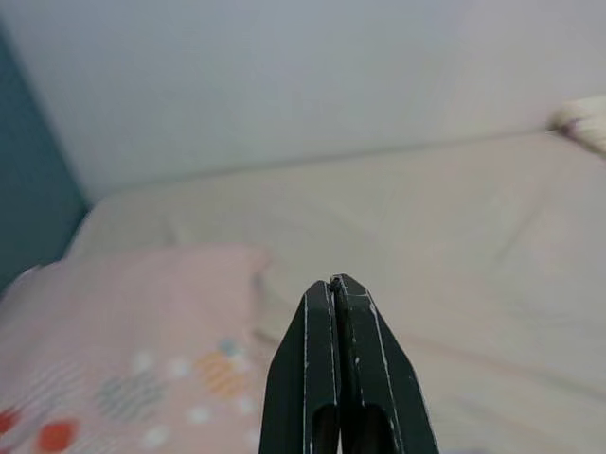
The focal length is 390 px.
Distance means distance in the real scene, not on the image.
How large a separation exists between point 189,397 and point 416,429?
369mm

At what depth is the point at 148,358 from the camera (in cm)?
40.2

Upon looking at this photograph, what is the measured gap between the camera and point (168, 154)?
2.896ft

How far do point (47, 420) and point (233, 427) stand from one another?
0.539 ft

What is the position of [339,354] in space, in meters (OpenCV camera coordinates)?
(0.007, 0.026, 0.079)

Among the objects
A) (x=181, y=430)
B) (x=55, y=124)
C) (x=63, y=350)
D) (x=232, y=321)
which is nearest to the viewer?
(x=181, y=430)

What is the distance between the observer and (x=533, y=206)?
797 mm

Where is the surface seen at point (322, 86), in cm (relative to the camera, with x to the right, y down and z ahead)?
(3.6, -31.6, 87.0)

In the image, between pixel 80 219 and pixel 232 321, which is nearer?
pixel 232 321

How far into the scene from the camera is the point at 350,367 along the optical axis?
0.073 m

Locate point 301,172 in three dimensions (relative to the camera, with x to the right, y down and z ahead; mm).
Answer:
(-11, -126, 910)

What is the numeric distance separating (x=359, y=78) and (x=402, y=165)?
22.3cm

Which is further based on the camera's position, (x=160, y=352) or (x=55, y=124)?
(x=55, y=124)

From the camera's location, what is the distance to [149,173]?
0.897 m

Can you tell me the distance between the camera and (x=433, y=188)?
84.5 cm

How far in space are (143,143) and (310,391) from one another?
897mm

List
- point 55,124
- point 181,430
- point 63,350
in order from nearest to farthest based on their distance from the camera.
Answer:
point 181,430, point 63,350, point 55,124

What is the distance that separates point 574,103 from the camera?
1.019m

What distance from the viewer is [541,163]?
0.912 m

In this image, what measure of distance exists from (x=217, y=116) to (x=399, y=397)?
86.6 centimetres

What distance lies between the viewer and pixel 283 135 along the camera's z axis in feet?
2.996

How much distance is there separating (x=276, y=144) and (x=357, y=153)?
8.18 inches

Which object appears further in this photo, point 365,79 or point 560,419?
point 365,79
